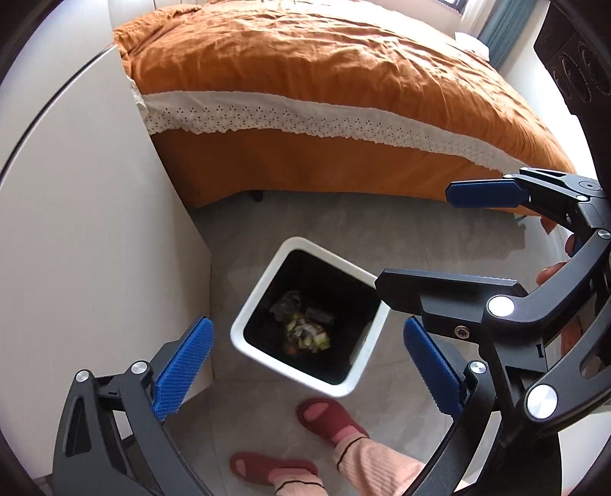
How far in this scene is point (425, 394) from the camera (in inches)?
22.81

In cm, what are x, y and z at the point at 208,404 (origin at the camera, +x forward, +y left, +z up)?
(50.4, 26.5, -40.4)

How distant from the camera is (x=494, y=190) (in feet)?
0.35

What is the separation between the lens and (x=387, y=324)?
65.5 cm

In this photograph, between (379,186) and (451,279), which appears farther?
(379,186)

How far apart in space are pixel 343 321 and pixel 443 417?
21.00 inches

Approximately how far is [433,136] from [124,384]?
22.90 inches

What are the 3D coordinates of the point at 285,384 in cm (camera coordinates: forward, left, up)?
(56.0, 5.6, -34.3)

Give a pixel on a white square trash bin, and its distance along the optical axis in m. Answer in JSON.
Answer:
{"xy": [251, 305], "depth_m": 0.345}

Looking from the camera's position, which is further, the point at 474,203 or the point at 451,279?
the point at 474,203

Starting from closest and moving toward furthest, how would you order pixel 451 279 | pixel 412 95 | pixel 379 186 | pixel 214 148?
1. pixel 451 279
2. pixel 412 95
3. pixel 214 148
4. pixel 379 186

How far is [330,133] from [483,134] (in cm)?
38.1

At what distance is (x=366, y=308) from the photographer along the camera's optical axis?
0.43 meters

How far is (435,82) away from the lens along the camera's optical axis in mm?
324

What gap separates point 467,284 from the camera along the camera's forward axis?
5.7cm

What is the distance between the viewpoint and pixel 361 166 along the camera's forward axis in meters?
0.54

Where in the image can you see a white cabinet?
(95,248)

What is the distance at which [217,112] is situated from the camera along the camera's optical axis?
32.8 centimetres

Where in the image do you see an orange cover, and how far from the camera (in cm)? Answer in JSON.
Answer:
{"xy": [325, 76], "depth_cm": 30.8}

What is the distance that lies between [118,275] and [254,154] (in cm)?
38.6
